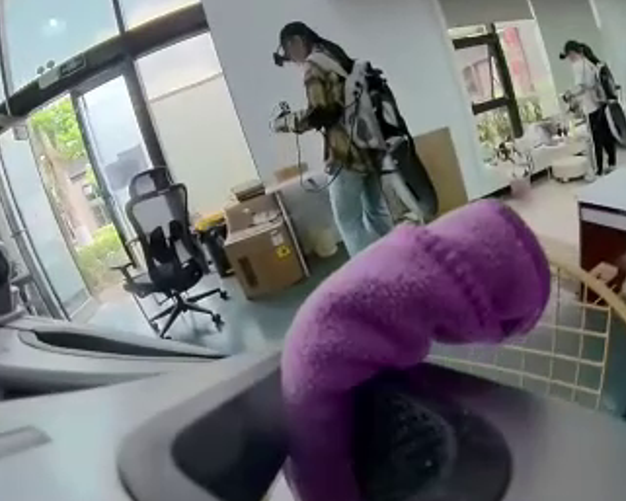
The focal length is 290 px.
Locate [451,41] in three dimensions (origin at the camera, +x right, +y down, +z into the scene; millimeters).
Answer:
(1478, -2188, 2480)

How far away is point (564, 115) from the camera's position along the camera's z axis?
299.5 cm

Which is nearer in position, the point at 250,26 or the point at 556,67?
the point at 250,26

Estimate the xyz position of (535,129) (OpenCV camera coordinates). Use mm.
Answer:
(2835, -1467, 2991)

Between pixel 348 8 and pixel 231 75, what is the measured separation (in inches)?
51.72

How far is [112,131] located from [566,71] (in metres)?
5.858

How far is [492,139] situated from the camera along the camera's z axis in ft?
10.160

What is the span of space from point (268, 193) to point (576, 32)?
16.269 ft

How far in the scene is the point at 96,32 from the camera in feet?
7.323

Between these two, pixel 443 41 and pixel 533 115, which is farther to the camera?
pixel 533 115

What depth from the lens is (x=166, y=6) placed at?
7.434ft

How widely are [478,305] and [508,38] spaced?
14.703 ft

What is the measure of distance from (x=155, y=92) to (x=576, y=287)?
371.3 centimetres

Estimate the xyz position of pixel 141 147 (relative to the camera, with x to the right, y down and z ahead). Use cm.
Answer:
(-182.2, -104.4, 274.7)

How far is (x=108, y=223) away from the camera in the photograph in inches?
116.78

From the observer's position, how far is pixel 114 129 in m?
2.663

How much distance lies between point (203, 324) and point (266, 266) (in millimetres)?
628

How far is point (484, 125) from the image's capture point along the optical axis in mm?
3033

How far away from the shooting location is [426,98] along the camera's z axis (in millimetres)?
2599

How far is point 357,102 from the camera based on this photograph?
51.13 inches
